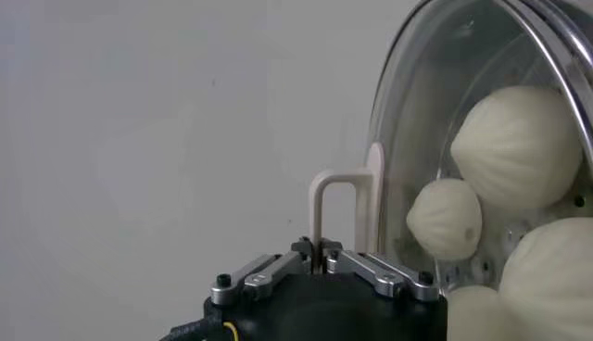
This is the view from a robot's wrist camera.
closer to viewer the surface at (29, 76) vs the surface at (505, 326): The surface at (505, 326)
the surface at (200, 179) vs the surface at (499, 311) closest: The surface at (499, 311)
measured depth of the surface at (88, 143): 53.1 centimetres
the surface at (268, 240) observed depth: 52.7 centimetres
